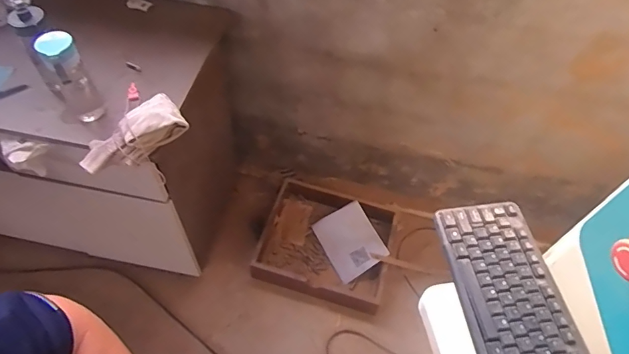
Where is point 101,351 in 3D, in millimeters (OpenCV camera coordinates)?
(-190, 155, 383)

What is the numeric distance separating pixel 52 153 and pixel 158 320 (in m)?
0.789

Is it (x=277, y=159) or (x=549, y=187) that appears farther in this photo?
(x=277, y=159)

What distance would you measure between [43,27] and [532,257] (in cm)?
99.0

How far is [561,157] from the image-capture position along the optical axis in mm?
1375

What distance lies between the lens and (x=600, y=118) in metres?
1.239

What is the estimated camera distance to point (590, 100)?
1221 mm

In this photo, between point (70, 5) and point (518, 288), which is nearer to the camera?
point (518, 288)

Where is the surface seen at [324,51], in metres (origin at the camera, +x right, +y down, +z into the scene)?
(0.030, -0.382, 1.310)

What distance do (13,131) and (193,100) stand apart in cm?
47.1

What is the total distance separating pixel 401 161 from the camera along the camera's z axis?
1.674m

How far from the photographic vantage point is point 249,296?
5.037 feet

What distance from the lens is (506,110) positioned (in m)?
1.363

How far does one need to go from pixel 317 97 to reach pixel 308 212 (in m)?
0.500

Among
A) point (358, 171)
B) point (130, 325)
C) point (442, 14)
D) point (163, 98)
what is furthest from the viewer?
point (358, 171)

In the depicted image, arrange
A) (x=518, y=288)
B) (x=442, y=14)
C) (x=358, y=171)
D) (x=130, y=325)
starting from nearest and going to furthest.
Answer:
(x=518, y=288)
(x=442, y=14)
(x=130, y=325)
(x=358, y=171)

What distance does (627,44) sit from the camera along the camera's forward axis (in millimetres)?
1077

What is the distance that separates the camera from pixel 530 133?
138.1 cm

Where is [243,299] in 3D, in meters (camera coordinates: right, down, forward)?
(-0.251, 0.435, 1.531)

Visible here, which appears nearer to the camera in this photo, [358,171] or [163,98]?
[163,98]

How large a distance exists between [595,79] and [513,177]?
1.437 feet

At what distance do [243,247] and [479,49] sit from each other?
3.363 ft

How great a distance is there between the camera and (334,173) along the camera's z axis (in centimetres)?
178.1
